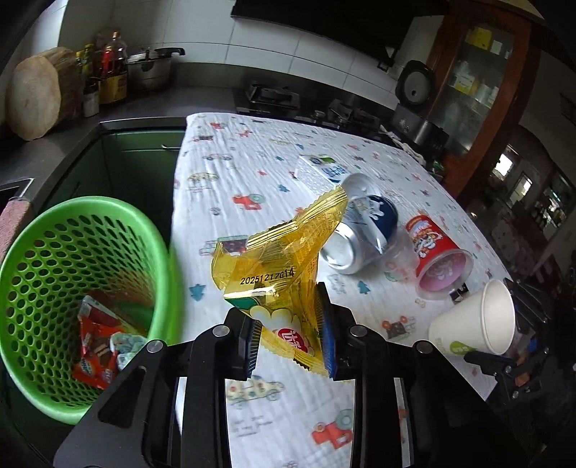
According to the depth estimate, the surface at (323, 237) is 10.6 cm from the camera.
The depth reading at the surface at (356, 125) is 88.2 cm.
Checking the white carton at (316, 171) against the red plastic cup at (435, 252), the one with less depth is the red plastic cup.
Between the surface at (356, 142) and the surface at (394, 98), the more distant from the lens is the surface at (394, 98).
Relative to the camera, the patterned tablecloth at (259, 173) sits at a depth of 35.9 cm.
